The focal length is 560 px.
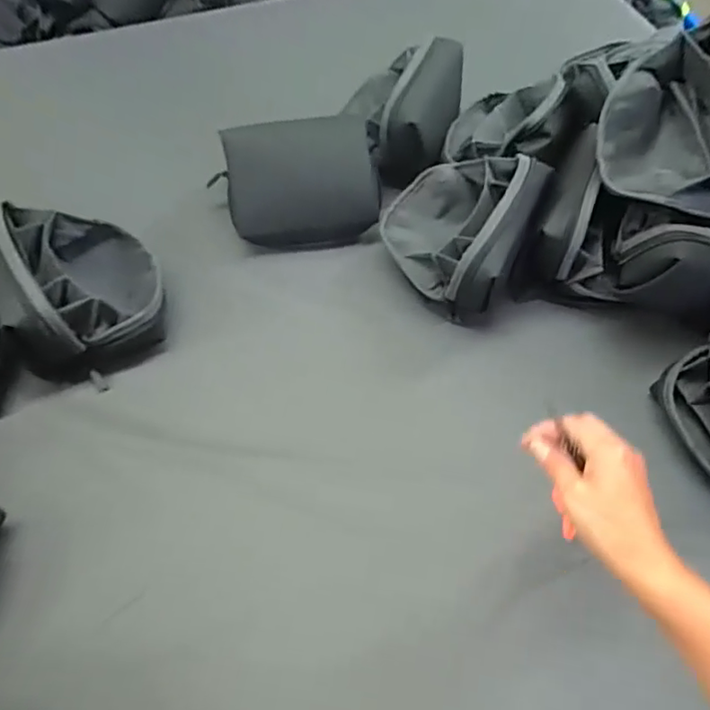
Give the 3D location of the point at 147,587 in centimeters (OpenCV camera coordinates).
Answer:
(-17.9, 20.4, 49.8)

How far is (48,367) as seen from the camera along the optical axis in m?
0.574

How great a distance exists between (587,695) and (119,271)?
24.35 inches

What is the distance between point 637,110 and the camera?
21.26 inches

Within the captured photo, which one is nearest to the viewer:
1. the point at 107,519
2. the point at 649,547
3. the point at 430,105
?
the point at 649,547

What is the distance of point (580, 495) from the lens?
33.9 centimetres

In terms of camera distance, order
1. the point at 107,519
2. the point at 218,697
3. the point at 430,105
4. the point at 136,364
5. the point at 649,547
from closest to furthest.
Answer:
the point at 649,547 < the point at 218,697 < the point at 107,519 < the point at 136,364 < the point at 430,105

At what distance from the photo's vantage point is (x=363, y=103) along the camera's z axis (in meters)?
0.805

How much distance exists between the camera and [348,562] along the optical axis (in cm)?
51.3

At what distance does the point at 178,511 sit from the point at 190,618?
95 mm

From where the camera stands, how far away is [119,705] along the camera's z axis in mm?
459

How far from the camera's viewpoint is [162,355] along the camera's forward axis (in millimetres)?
617

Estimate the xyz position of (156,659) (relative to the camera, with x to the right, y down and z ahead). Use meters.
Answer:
(-0.166, 0.259, 0.477)

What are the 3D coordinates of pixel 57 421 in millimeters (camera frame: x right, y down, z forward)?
(-280, 66, 565)

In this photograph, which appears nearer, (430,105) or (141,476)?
(141,476)

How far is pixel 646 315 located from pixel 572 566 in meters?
0.305

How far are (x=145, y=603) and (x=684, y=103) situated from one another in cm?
67.6

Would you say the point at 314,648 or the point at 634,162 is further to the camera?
the point at 634,162

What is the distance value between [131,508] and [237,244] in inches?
12.52

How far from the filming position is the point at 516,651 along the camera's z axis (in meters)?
0.458

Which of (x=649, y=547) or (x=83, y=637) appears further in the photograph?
(x=83, y=637)

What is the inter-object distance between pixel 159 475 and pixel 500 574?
328 mm

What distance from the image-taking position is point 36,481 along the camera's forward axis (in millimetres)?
532
